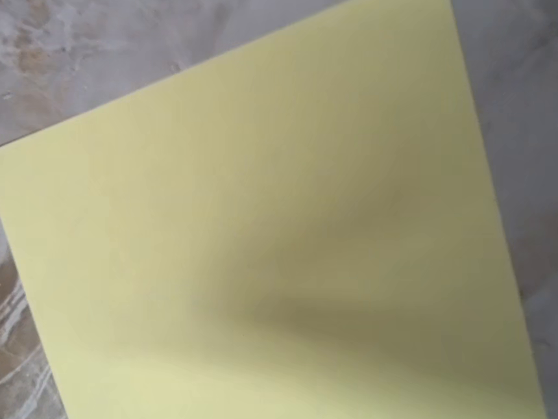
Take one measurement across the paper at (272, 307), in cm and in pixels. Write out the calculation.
Actual size ~ 14.6 cm
Opposite edges: (48, 361), (509, 252)
Size in pixels = sqrt((509 - 48)**2 + (361 - 252)**2) = 474 px
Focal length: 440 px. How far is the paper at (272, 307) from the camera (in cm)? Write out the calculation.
Depth = focal length * actual size / size in pixels = 440 * 14.6 / 474 = 13.6 cm
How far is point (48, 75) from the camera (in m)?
0.136
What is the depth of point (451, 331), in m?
0.117
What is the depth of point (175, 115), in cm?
12.8
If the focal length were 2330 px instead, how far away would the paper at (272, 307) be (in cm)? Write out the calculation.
Depth = focal length * actual size / size in pixels = 2330 * 14.6 / 474 = 71.8 cm
